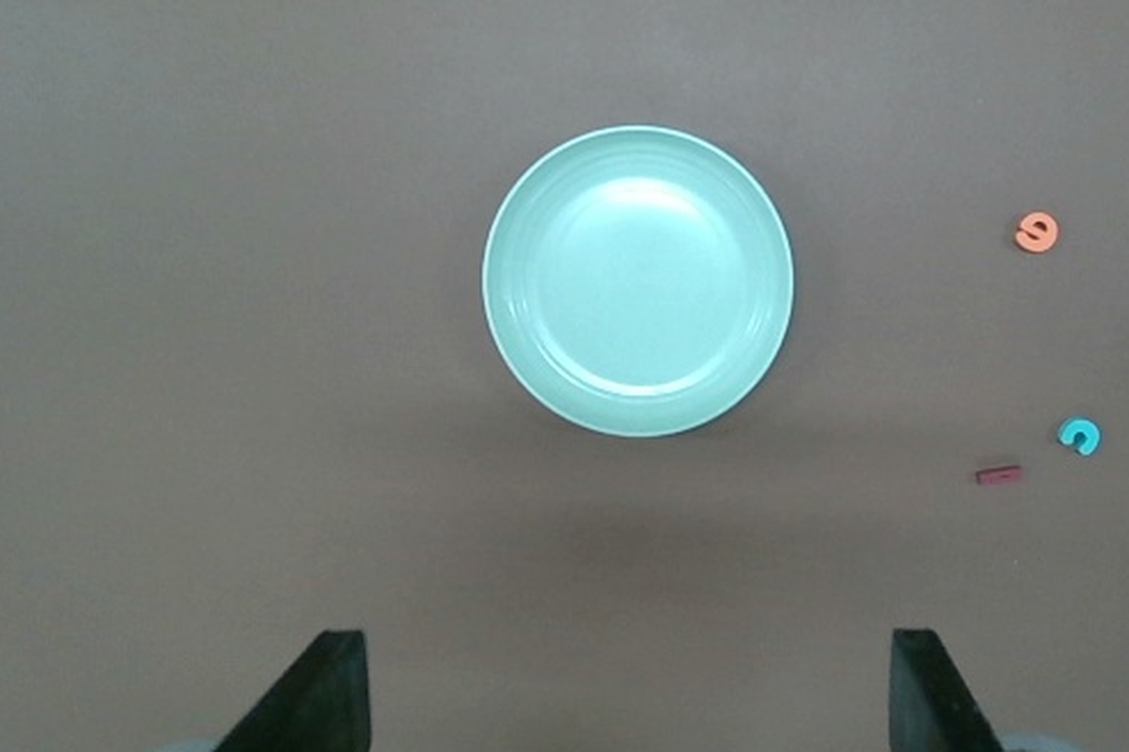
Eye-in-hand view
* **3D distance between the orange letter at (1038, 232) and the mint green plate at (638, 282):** 26 cm.
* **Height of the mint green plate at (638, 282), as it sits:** 2 cm.
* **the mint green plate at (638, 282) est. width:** 19 cm.
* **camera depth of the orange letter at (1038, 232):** 58 cm.
